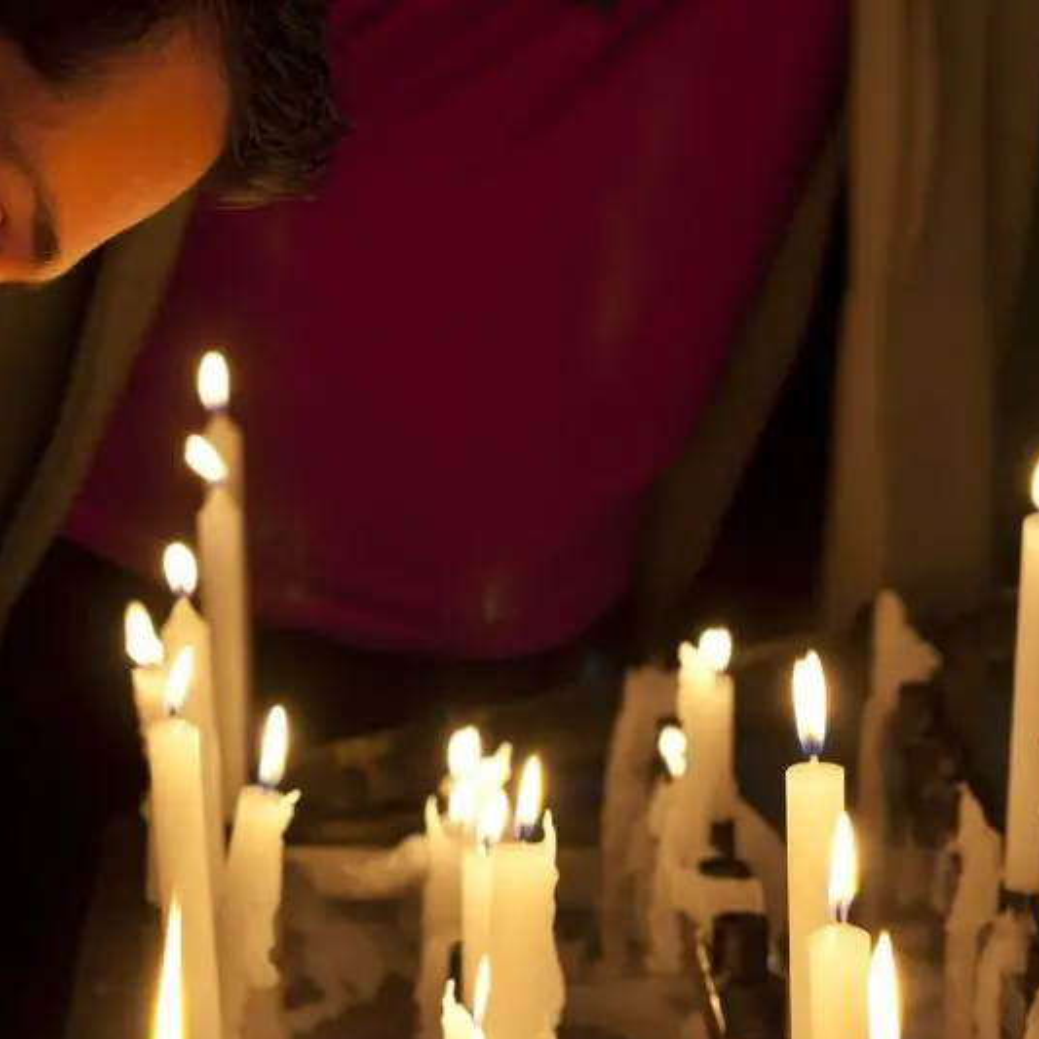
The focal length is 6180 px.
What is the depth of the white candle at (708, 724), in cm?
256.9
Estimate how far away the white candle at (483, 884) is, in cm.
240.2
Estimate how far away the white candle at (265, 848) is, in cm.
249.6
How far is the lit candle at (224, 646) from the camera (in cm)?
265.0
